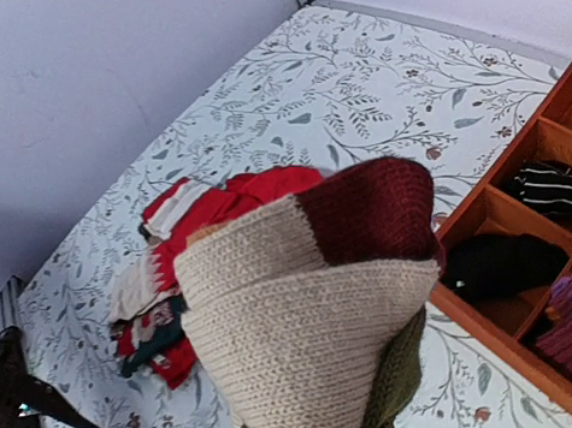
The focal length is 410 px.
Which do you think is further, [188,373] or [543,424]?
[188,373]

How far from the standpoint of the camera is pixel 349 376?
2.80 inches

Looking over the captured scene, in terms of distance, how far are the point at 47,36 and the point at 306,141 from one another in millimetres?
410

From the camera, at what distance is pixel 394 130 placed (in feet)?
1.348

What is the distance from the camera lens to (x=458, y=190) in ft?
1.117

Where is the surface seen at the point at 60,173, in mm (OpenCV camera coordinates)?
(-369, -65, 602)

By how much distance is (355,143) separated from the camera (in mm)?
425

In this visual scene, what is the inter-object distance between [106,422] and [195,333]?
0.395m

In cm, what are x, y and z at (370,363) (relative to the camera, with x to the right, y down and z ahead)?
(1.6, 2.9, 7.5)

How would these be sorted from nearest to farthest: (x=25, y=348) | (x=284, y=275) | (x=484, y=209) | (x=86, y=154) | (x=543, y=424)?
(x=284, y=275), (x=543, y=424), (x=484, y=209), (x=25, y=348), (x=86, y=154)

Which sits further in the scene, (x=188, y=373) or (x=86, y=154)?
(x=86, y=154)

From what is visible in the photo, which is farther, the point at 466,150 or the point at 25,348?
the point at 25,348

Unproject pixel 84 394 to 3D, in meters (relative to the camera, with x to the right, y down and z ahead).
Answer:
(-0.234, 0.208, 0.405)

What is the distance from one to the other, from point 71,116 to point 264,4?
381mm

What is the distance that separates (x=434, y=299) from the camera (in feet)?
0.919

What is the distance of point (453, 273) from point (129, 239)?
1.326 ft

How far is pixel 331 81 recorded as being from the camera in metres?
0.501

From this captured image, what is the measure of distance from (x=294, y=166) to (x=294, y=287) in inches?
14.22

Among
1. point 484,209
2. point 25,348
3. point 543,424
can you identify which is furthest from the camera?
point 25,348

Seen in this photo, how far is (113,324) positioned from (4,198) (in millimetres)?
330

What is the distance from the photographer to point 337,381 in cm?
7.0

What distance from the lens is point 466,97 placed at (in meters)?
0.391

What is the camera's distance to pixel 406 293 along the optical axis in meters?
0.080
